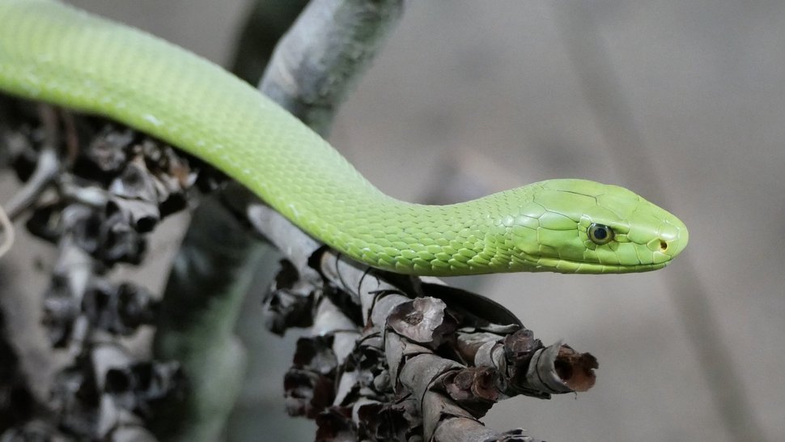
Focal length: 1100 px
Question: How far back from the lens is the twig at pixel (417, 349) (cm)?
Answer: The distance between the lens and the twig at pixel (417, 349) is 27.1 centimetres.

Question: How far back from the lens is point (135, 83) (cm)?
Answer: The distance between the lens and point (135, 83) is 39.7 centimetres.

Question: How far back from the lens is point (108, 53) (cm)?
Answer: The distance between the lens and point (108, 53) is 40.5 centimetres.

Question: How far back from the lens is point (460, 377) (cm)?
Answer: The distance between the lens and point (460, 377) is 25.5 centimetres.

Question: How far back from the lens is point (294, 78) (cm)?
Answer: The distance between the lens and point (294, 78) is 39.8 centimetres.

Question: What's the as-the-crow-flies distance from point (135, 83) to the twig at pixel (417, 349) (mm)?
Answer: distance from point (135, 83) to the twig at pixel (417, 349) is roughly 179 millimetres

